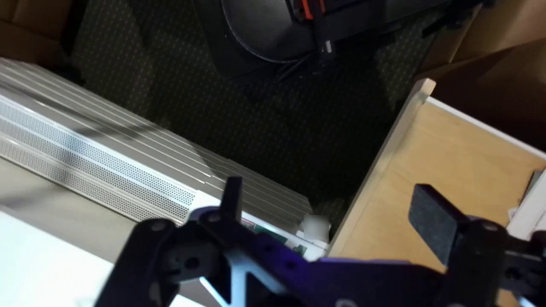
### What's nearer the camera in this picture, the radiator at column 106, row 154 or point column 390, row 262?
Point column 390, row 262.

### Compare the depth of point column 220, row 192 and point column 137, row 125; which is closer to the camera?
Point column 220, row 192.

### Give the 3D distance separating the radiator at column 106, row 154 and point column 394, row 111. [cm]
Approximately 101.6 cm.

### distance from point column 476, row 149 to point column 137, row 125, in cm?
Approximately 85.3 cm.

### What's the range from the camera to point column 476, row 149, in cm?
Approximately 53.1 cm.

